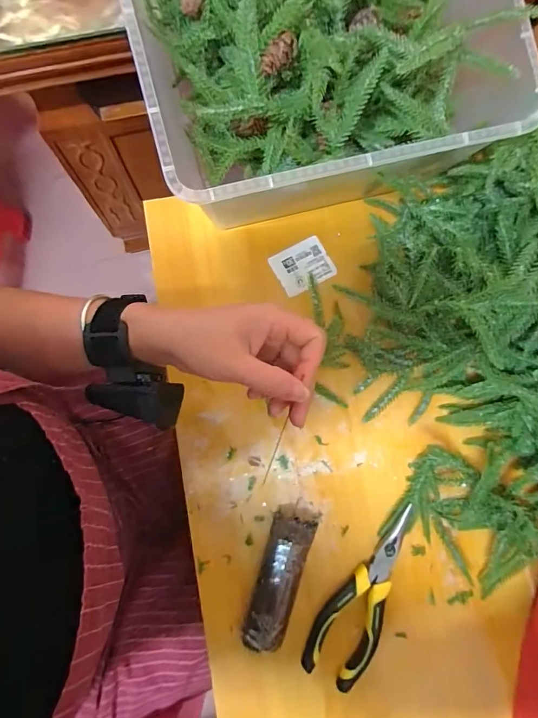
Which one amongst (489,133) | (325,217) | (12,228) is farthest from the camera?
(12,228)

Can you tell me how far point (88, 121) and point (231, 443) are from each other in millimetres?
509

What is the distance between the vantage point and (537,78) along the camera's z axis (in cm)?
32.3

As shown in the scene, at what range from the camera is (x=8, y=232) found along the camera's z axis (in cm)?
96.5

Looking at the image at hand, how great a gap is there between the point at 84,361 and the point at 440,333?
1.030ft

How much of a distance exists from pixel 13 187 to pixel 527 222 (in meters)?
1.039

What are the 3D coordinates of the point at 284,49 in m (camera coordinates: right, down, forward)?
(0.012, -0.234, 0.318)

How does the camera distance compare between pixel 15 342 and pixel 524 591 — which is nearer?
pixel 15 342

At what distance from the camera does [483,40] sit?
0.339m

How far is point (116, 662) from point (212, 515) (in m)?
0.176

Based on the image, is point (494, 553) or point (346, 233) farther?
point (346, 233)

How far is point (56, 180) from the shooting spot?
110.6 centimetres

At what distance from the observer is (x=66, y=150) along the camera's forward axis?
64.1cm

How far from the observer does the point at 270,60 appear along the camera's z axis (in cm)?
32.2

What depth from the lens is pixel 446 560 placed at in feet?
1.267

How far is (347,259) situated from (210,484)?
10.94 inches

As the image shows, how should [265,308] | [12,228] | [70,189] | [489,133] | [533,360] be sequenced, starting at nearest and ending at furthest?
[265,308], [489,133], [533,360], [12,228], [70,189]

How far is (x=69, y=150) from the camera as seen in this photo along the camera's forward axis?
640 millimetres

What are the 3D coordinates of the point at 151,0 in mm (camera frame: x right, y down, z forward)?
(-106, -325, 383)

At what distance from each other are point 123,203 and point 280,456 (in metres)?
0.628

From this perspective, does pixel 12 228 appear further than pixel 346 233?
Yes

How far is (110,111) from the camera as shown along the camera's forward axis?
595 mm

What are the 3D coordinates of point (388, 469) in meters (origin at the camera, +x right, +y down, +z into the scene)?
(0.114, 0.104, 0.399)
